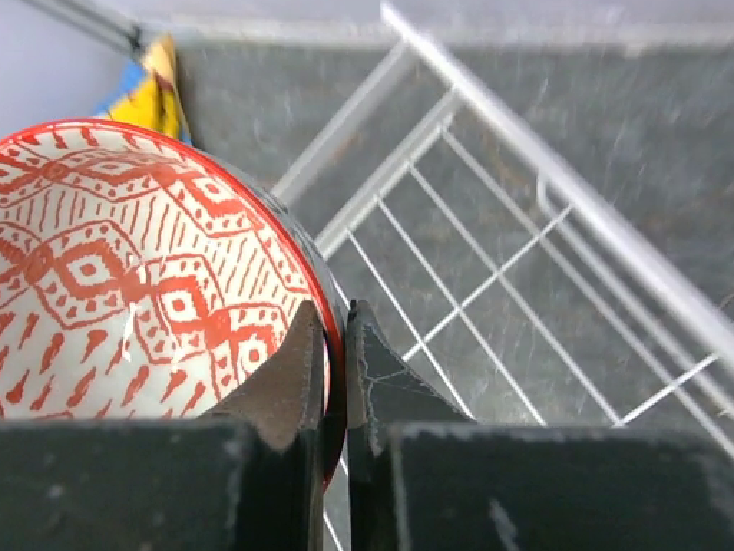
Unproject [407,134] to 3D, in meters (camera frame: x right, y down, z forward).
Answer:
(0.027, -0.095, 0.375)

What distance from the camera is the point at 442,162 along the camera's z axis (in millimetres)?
357

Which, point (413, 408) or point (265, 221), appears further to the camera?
point (265, 221)

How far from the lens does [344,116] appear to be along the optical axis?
408 mm

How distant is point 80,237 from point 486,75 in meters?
0.272

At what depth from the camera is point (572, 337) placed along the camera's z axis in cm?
29.6

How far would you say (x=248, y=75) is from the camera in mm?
484

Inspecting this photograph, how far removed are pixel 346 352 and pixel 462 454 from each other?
77 millimetres

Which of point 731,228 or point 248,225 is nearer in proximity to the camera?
point 248,225

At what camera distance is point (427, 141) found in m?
0.362

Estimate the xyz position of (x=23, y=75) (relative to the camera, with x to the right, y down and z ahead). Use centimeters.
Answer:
(-37.0, -21.6, 57.7)

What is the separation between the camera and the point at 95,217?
0.157 meters

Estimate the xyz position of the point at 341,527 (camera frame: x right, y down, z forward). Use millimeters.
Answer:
(-5, 48, 108)

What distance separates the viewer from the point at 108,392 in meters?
0.167

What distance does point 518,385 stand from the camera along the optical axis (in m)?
0.308

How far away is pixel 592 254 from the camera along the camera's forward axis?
0.296 meters

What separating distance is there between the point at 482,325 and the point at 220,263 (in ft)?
0.641

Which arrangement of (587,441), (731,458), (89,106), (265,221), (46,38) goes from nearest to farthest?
(587,441) < (265,221) < (731,458) < (46,38) < (89,106)

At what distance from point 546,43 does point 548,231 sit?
0.369 ft

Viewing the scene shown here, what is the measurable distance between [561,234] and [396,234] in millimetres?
106

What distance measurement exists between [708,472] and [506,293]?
11.49 inches

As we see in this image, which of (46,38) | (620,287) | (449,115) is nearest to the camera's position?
(620,287)
